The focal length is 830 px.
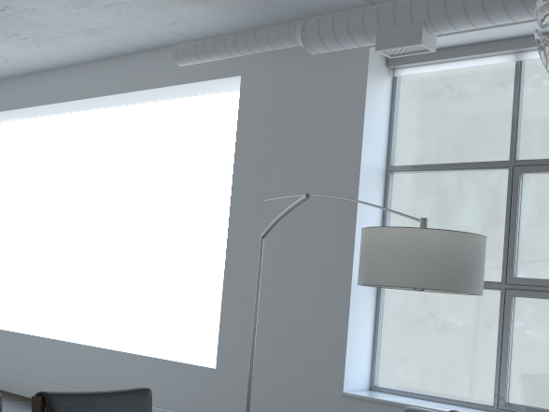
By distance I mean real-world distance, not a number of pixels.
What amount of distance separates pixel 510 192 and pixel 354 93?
4.07 feet

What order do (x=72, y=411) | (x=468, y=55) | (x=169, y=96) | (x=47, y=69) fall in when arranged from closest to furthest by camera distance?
(x=72, y=411)
(x=468, y=55)
(x=169, y=96)
(x=47, y=69)

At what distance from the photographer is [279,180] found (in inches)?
241

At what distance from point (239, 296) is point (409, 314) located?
33.6 ft

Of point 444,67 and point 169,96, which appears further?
point 169,96

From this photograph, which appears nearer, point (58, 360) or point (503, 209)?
point (58, 360)

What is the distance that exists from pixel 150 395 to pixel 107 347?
137 inches

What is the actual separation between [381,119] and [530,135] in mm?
13348

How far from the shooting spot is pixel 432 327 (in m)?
15.8

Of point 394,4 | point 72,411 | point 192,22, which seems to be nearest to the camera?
point 72,411

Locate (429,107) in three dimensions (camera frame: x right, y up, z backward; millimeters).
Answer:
(3193, 2033, -17661)

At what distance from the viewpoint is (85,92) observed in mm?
7762

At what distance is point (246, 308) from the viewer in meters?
6.16

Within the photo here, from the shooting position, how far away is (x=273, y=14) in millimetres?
6109

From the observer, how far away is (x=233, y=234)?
20.8 feet

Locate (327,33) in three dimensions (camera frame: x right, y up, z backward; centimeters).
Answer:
(32, 105, -513)

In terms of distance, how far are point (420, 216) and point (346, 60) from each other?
10709 mm

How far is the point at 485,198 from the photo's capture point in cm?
1740

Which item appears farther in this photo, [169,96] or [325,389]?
[169,96]

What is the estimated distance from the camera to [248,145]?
636 centimetres

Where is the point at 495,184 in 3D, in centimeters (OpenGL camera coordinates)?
(448, 43, -1738)

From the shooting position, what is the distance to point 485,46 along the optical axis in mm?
5493

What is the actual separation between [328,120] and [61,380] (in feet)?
11.7
